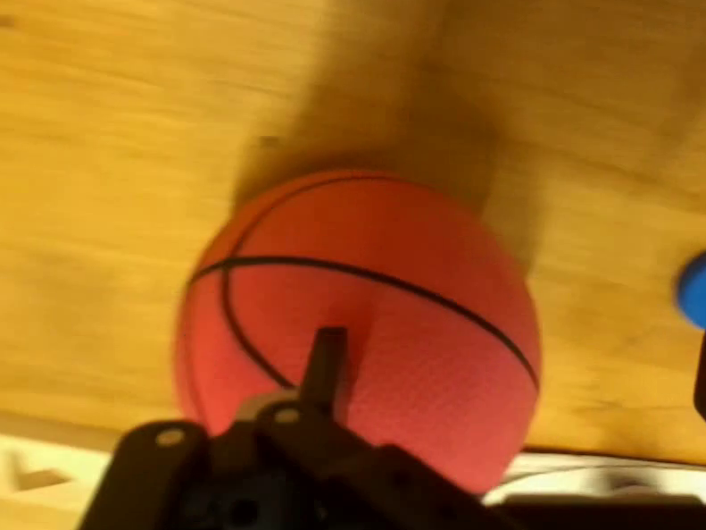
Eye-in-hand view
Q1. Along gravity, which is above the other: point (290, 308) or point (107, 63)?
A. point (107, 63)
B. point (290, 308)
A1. B. point (290, 308)

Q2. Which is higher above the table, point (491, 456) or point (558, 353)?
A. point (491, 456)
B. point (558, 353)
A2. A. point (491, 456)

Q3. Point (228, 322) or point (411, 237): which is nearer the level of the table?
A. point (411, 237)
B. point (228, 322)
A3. A. point (411, 237)

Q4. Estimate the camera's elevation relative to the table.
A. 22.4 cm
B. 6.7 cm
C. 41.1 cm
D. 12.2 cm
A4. A. 22.4 cm

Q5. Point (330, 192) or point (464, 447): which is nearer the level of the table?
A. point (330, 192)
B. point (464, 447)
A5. A. point (330, 192)

